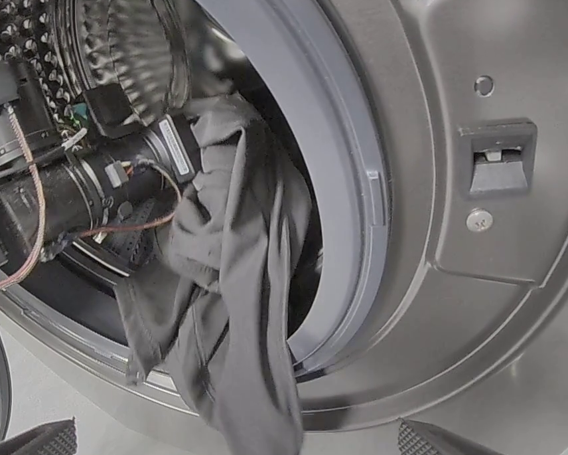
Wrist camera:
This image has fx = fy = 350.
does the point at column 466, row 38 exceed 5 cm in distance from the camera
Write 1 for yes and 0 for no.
1
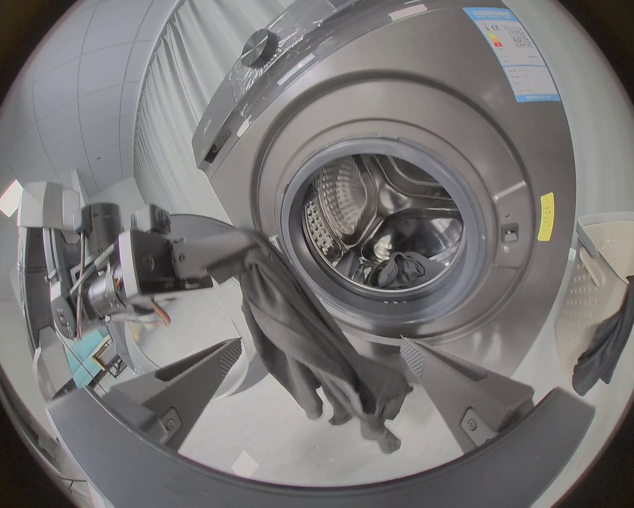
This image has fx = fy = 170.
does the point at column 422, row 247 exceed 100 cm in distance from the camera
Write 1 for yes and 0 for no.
0
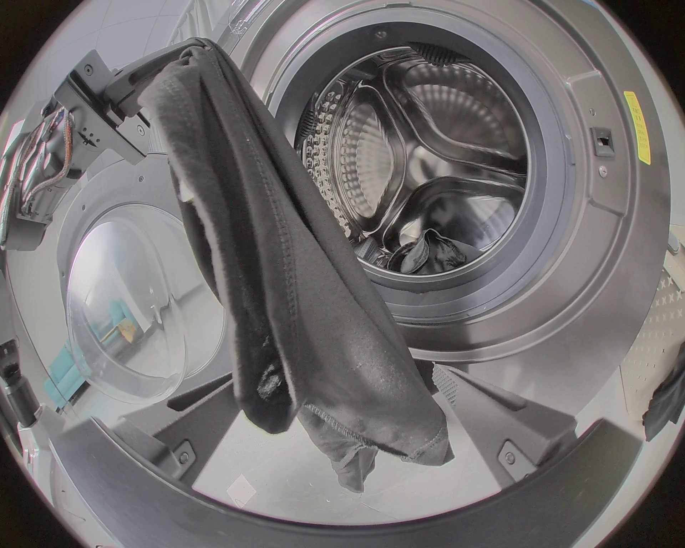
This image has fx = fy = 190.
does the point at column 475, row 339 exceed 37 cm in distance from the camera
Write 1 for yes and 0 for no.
0
